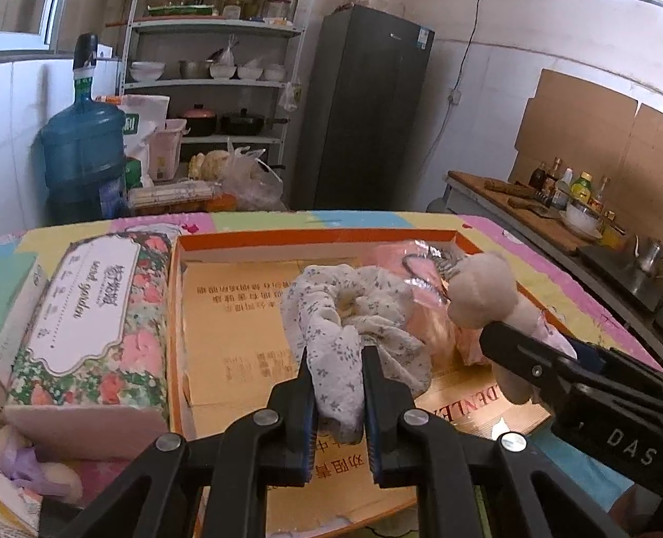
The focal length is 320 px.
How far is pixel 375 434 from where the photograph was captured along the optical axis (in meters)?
0.07

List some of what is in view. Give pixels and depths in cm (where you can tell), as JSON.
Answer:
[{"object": "bear", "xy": [486, 290], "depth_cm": 14.1}, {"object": "orange-rimmed cardboard box", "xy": [242, 316], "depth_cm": 21.8}, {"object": "floral tissue pack", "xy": [97, 326], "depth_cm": 11.5}, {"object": "white floral cloth", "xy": [346, 316]}, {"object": "small plush toy", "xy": [19, 461]}]

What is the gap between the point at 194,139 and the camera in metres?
1.54

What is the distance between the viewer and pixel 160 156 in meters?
1.08

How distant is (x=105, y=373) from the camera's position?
0.10 metres

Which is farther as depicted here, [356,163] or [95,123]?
[356,163]

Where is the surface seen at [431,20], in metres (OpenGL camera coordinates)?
(0.686, 1.760, -1.653)

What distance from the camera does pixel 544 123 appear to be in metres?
1.15

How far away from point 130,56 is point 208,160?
1.12 m

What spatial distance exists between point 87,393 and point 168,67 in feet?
6.37

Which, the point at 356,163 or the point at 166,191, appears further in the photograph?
the point at 356,163

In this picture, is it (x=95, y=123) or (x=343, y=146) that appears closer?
(x=95, y=123)

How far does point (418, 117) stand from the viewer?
1959mm

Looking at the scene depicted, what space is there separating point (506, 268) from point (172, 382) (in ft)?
0.58

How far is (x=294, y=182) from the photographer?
2131 millimetres

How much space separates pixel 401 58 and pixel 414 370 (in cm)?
188.6

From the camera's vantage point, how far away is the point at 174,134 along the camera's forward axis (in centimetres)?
107.2

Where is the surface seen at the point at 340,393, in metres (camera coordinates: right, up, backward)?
(0.002, -0.035, -0.086)
